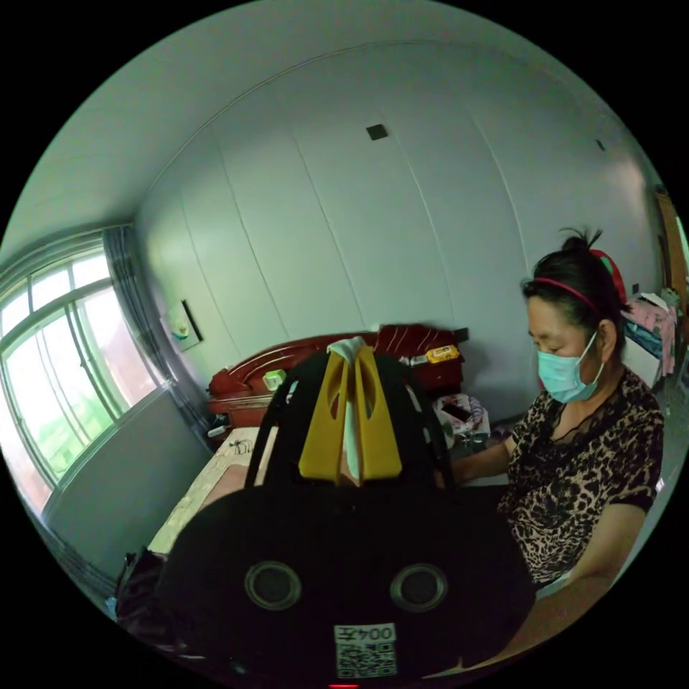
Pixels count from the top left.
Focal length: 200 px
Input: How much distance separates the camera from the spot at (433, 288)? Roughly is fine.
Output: 49 in.
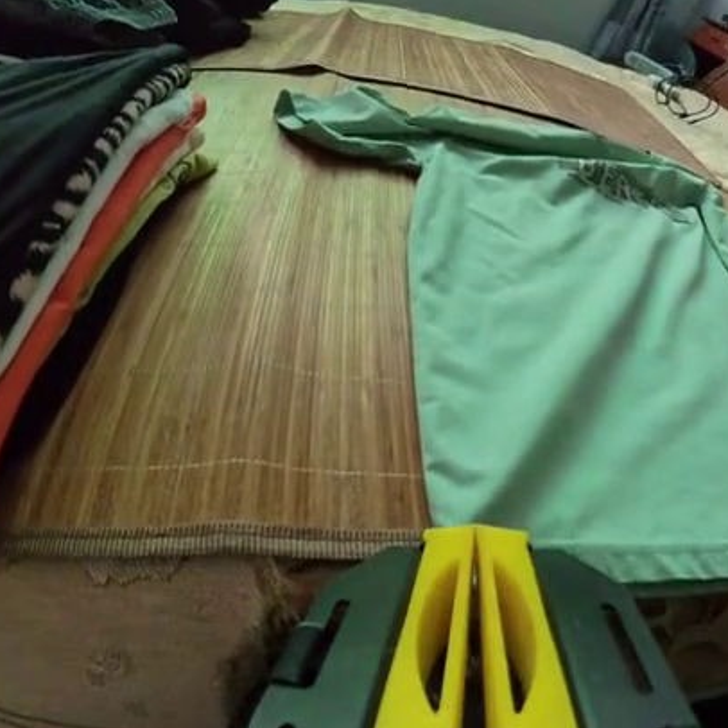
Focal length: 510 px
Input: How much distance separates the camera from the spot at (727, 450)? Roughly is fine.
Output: 13 in.
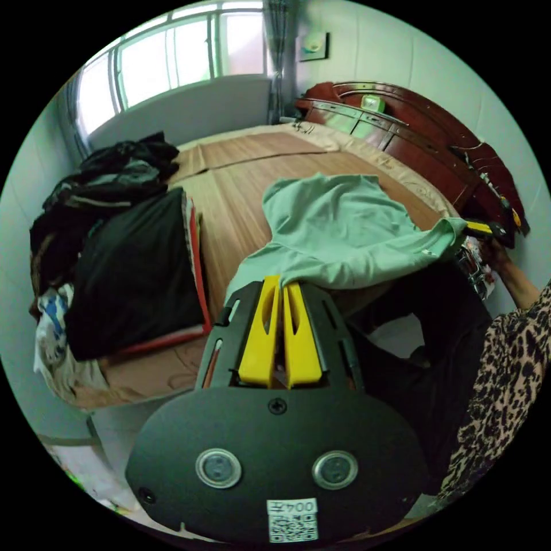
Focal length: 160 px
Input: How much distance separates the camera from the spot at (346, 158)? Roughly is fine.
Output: 33 in.
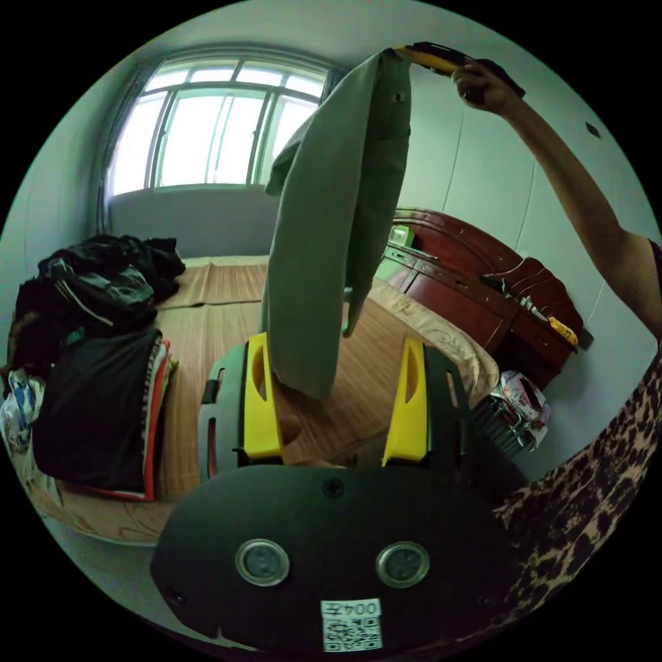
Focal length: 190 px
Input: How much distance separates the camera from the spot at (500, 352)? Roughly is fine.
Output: 33 in.
